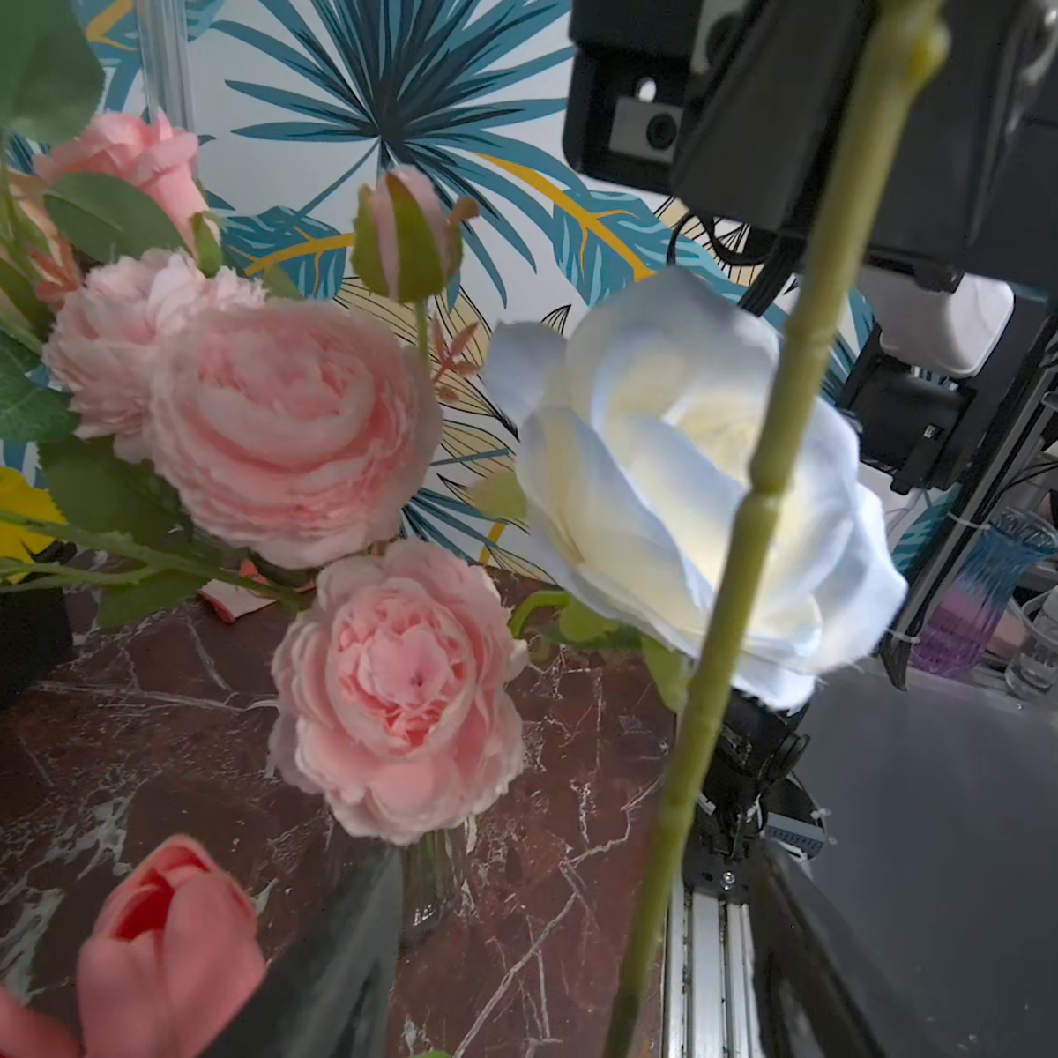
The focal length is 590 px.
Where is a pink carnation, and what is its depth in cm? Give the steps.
Position in the image: (398, 659)
Opposite edges: (277, 688), (506, 694)
Size in the image = √((506 - 277)² + (694 - 688)²) = 229 px
Physical size ≈ 6.2 cm
Depth = focal length × physical size / size in the image = 590 × 6.2 / 229 = 16.0 cm
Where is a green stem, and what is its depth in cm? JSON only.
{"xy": [105, 541], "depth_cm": 21.0}
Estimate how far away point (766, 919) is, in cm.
7.5
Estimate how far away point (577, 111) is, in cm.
11.7
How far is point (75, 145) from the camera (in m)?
0.193
